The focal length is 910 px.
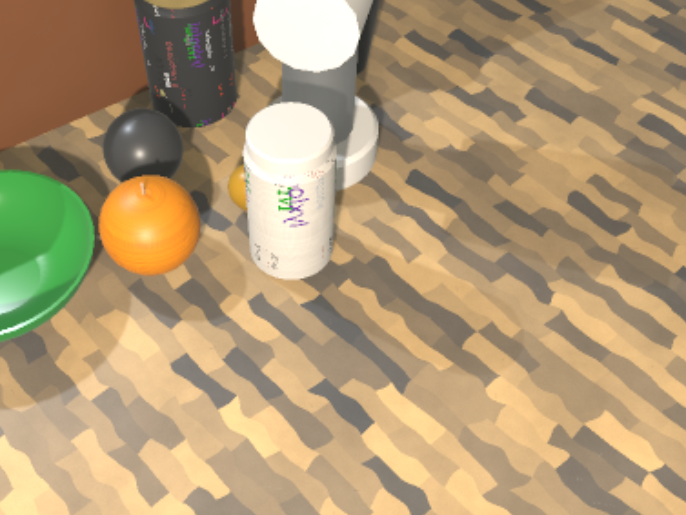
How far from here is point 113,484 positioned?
0.60 metres

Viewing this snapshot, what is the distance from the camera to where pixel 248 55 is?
34.72 inches

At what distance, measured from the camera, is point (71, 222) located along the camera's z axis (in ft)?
2.34

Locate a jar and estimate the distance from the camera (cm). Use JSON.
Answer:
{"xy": [290, 190], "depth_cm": 62.7}

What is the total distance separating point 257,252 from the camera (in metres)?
0.70

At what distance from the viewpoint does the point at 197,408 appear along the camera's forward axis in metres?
0.64

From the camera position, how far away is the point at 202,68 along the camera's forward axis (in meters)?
0.76

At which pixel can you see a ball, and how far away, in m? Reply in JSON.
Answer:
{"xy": [142, 144], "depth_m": 0.719}

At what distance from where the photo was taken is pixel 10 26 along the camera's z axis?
2.348 ft

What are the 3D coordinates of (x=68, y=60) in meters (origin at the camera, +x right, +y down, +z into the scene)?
(-0.236, -0.169, 0.772)

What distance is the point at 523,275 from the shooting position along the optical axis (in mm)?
723
